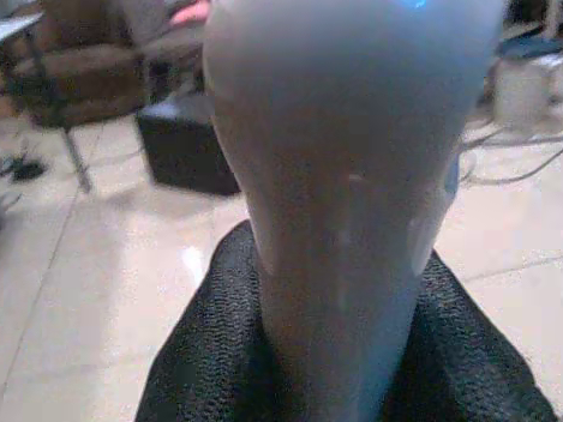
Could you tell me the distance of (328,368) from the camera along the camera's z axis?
0.194ft

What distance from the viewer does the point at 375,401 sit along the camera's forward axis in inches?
2.53

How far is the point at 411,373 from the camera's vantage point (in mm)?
65

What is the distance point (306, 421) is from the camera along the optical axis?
0.215ft

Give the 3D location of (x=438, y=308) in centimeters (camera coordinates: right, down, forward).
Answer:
(2.1, 1.3, 6.6)

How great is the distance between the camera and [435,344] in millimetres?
62

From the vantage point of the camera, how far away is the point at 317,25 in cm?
5.0

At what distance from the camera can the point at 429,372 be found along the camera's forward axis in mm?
62

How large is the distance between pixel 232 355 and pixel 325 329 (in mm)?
12

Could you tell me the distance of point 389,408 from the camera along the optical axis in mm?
69

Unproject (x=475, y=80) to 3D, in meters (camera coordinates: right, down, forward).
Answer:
(0.023, -0.015, 0.058)

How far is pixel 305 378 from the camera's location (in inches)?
2.41

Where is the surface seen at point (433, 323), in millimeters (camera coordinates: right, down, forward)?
(20, 15, 64)
